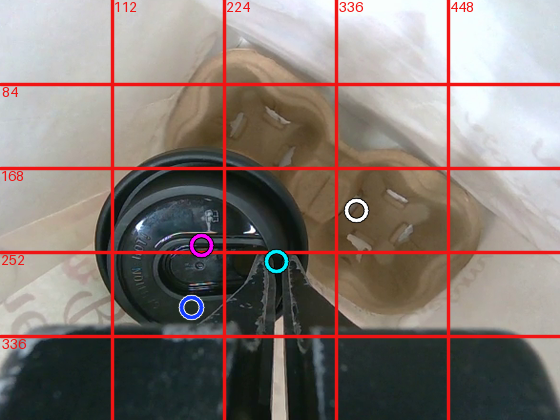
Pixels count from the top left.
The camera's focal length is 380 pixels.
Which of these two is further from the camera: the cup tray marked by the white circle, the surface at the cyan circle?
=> cup tray marked by the white circle
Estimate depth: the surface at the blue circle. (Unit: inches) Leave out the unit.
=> 5.9
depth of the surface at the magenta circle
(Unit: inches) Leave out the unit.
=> 5.6
